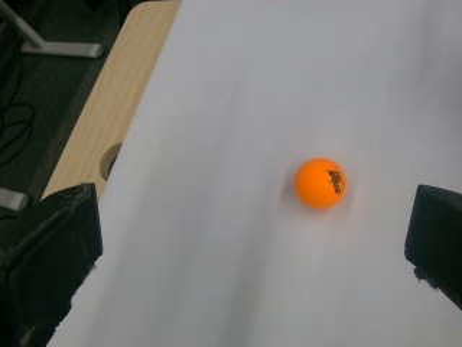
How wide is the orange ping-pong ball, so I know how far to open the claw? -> 0.037 m wide.
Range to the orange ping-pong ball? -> I'd say 0.231 m.
